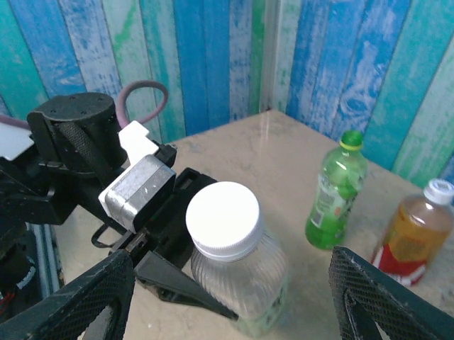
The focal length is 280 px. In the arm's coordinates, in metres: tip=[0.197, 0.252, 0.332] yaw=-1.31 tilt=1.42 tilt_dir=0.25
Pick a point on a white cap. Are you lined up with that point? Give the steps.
White cap: pixel (223, 218)
Where the gripper would land, going straight down: below the image
Gap right in the image ≈ -0.003 m
Gap up in the image ≈ 0.041 m
Image right, in the arm's axes = (cos(yaw), sin(yaw)) = (cos(-1.31), sin(-1.31)) = (0.258, -0.966)
Image up, in the arm's axes = (-sin(yaw), cos(yaw)) = (0.966, 0.258)
Move = gap right · image right + gap up · image up = -0.003 · (0.258, -0.966) + 0.041 · (0.966, 0.258) = (0.039, 0.013) m
Goal = tip + move = (0.197, 0.252) + (0.039, 0.013) = (0.236, 0.265) m
Length of the move = √(0.039² + 0.013²) = 0.041 m
Lined up (within 0.02 m)? 0.041 ≥ 0.02, so no
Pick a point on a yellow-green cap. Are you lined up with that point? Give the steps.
Yellow-green cap: pixel (351, 139)
Where the gripper would land, going straight down: below the image
Gap right in the image ≈ 0.166 m
Gap up in the image ≈ 0.273 m
Image right, in the arm's axes = (cos(yaw), sin(yaw)) = (cos(-1.31), sin(-1.31)) = (0.258, -0.966)
Image up, in the arm's axes = (-sin(yaw), cos(yaw)) = (0.966, 0.258)
Move = gap right · image right + gap up · image up = 0.166 · (0.258, -0.966) + 0.273 · (0.966, 0.258) = (0.307, -0.090) m
Goal = tip + move = (0.197, 0.252) + (0.307, -0.090) = (0.504, 0.162) m
Length of the move = √(0.307² + (-0.090)²) = 0.320 m
Lined up (within 0.02 m)? 0.320 ≥ 0.02, so no
